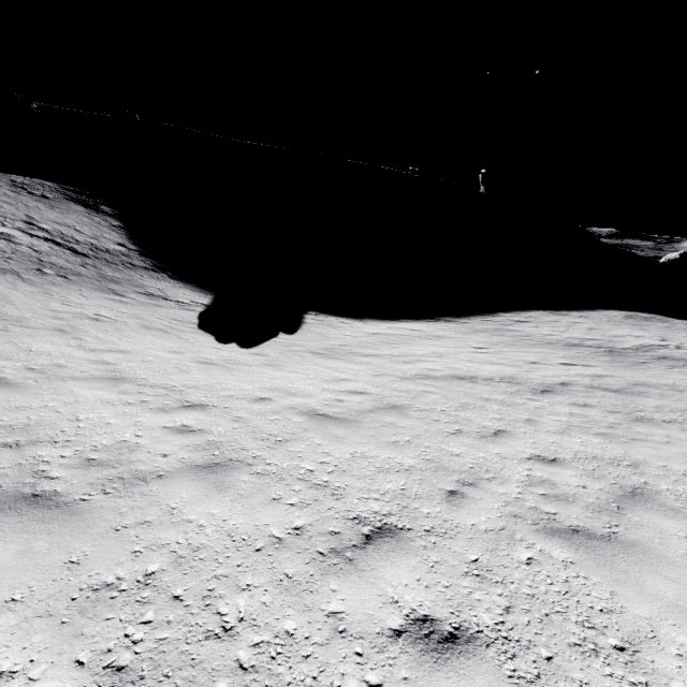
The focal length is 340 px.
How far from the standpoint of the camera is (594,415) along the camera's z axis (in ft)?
26.7

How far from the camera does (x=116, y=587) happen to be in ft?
8.61

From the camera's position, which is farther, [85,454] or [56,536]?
[85,454]

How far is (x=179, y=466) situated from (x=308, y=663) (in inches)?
107

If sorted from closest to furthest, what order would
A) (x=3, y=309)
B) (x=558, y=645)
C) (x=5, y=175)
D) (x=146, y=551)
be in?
(x=558, y=645), (x=146, y=551), (x=3, y=309), (x=5, y=175)

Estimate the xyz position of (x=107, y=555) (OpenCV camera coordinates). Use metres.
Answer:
(-1.98, 1.78, 2.89)

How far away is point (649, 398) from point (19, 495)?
1328 cm

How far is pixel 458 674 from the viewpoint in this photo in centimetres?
231

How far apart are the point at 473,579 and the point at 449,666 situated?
0.90 meters

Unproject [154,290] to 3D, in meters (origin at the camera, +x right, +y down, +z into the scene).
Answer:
(-9.60, -2.69, 17.41)

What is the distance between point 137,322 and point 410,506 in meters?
11.5

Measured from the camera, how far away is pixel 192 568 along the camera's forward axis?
2.88 metres

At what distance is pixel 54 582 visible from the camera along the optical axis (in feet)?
8.53

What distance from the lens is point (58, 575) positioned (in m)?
2.65

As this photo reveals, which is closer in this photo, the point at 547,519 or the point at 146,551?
the point at 146,551

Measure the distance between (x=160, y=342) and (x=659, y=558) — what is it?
37.4ft

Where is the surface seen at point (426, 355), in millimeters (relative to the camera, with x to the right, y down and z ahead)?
(3266, 485, 13484)

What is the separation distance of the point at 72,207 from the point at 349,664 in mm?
34842

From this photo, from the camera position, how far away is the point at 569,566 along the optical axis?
3404 mm

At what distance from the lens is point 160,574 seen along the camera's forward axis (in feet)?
9.12

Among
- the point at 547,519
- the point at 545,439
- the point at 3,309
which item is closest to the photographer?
the point at 547,519

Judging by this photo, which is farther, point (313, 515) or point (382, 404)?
point (382, 404)

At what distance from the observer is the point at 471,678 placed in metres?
2.29
